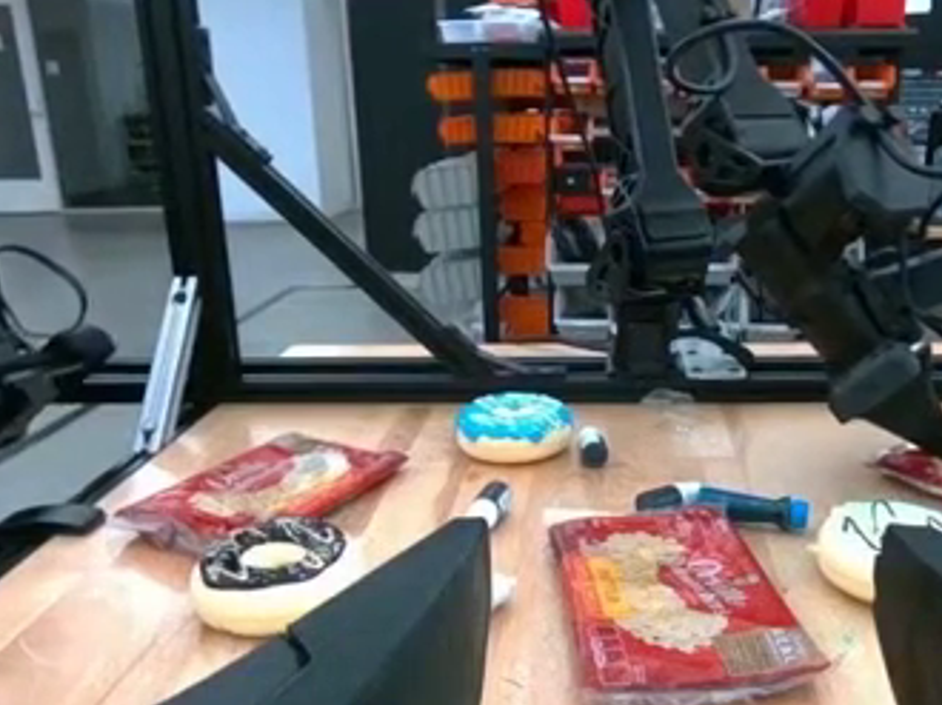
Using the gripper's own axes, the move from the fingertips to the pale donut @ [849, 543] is 0.12 metres right, 0.18 metres down and 0.32 metres forward.
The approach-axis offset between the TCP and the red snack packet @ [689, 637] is 0.25 metres.
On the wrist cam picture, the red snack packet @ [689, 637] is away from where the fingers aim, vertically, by 0.19 metres down.
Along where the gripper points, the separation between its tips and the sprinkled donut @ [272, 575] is 0.29 metres.
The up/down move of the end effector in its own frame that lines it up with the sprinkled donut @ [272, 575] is 0.18 metres down.
